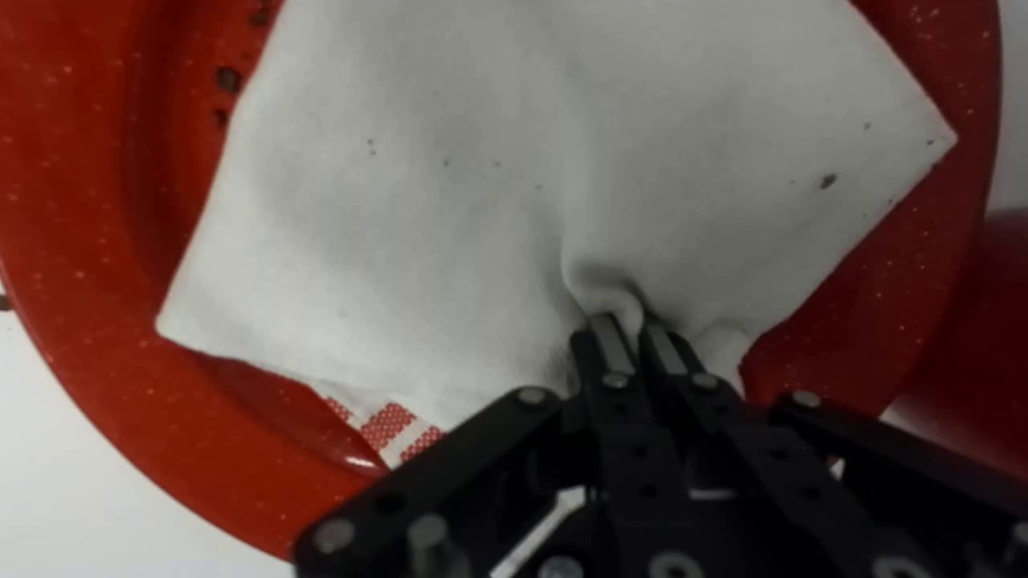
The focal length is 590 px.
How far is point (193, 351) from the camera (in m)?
0.18
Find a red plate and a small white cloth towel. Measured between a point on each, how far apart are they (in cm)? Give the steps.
Red plate: at (116, 105), depth ≈ 16.0 cm
Small white cloth towel: at (516, 165), depth ≈ 16.4 cm
Offset across the image ≈ 10.9 cm
Depth offset = 16.4 - 16.0 = 0.4 cm
Distance = √(offset across the image² + depth offset²) = √(10.9² + 0.4²) = 10.9 cm
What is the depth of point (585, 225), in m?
0.16
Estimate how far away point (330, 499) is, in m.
0.19
